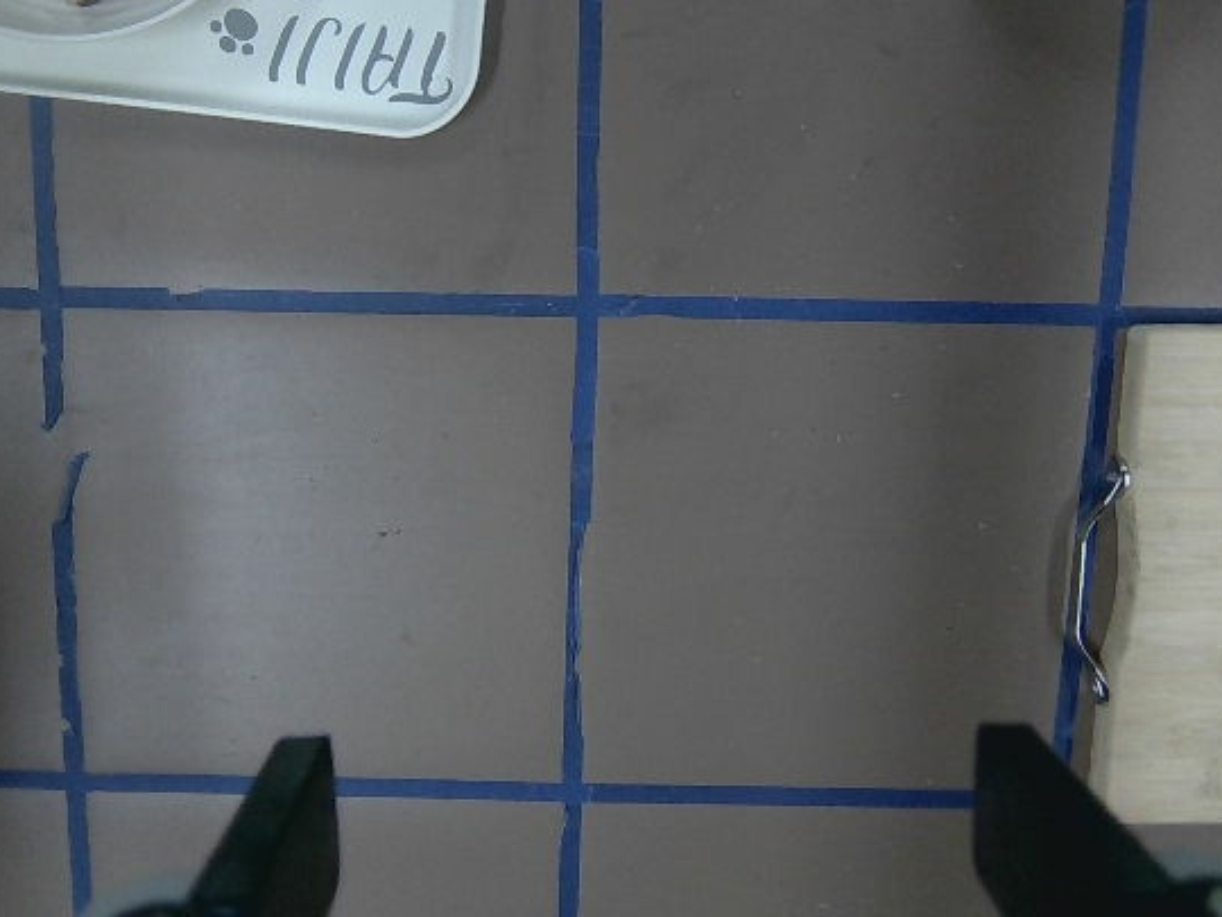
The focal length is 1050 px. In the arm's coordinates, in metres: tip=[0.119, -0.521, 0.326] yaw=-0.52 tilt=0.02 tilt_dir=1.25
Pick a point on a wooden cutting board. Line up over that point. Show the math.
Wooden cutting board: at (1191, 734)
Where the gripper would land: (601, 433)
Gap right in the picture ≈ 0.272 m
Gap up in the picture ≈ -0.149 m
Picture right, in the arm's axes = (cos(yaw), sin(yaw)) = (cos(-0.52), sin(-0.52)) = (0.868, -0.497)
Picture up, in the arm's axes = (-sin(yaw), cos(yaw)) = (0.497, 0.868)
Move = gap right × picture right + gap up × picture up = 0.272 × (0.868, -0.497) + (-0.149) × (0.497, 0.868) = (0.162, -0.265) m
Target = tip + move = (0.119, -0.521) + (0.162, -0.265) = (0.281, -0.786) m
Length of the move = √(0.162² + (-0.265)²) = 0.311 m
Lined up already (within 0.02 m)? 0.311 ≥ 0.02, so no
